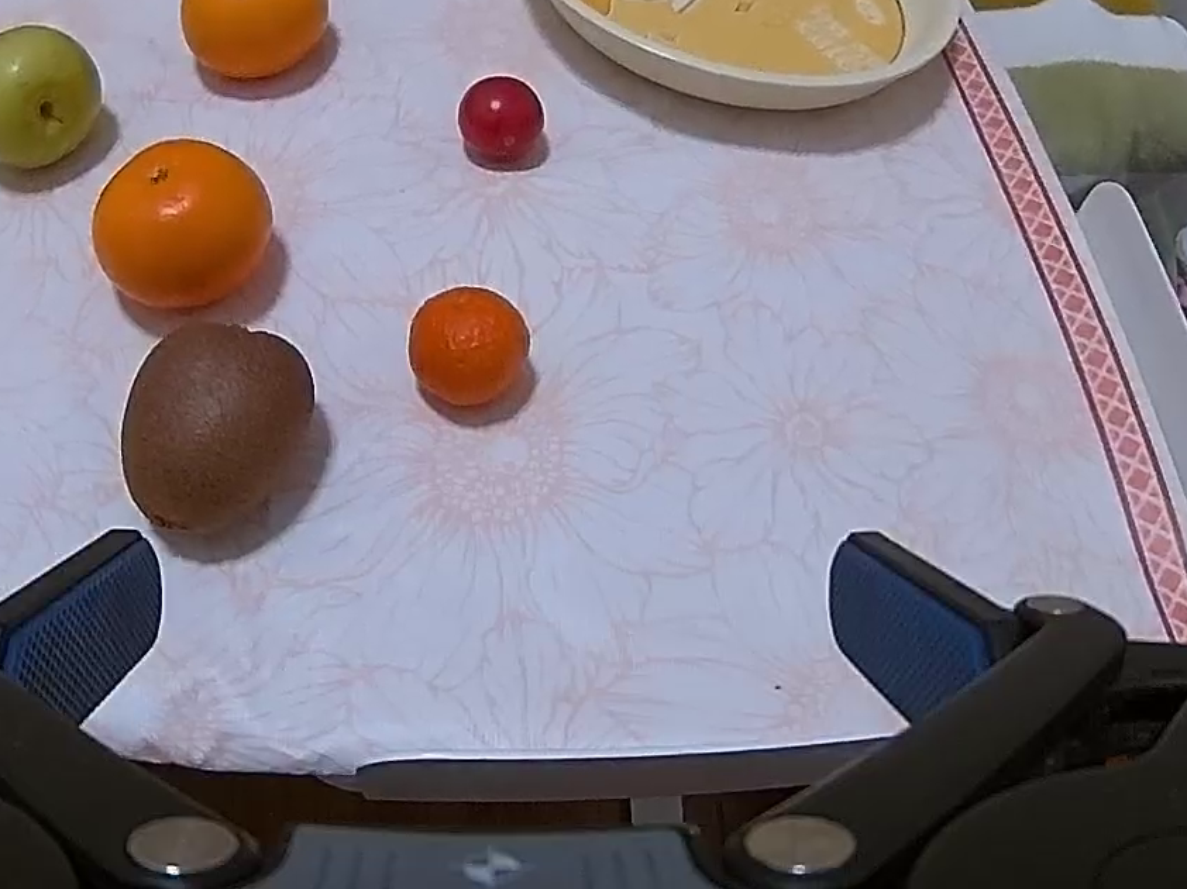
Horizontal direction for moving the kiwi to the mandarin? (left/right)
right
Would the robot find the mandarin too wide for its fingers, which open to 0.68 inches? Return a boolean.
true
